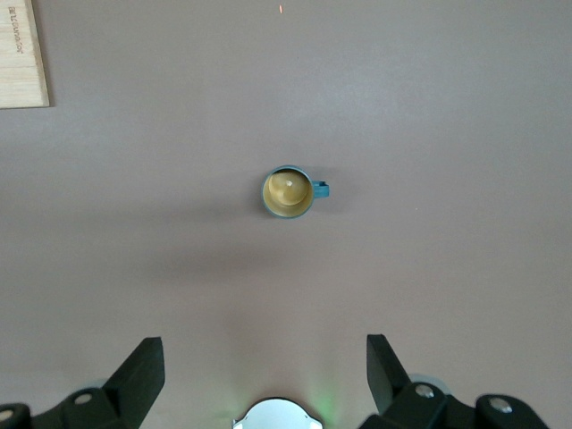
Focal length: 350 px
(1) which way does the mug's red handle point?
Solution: Handle is blue, not red; it points right.
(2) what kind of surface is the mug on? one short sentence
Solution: It's on a plain, smooth grey surface.
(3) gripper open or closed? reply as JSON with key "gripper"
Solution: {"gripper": "open"}
(4) Judging by depth only, is the spot at pixel (x=35, y=42) nearer to the viewer than the spot at pixel (x=530, y=330)? Answer yes or no.
Solution: yes
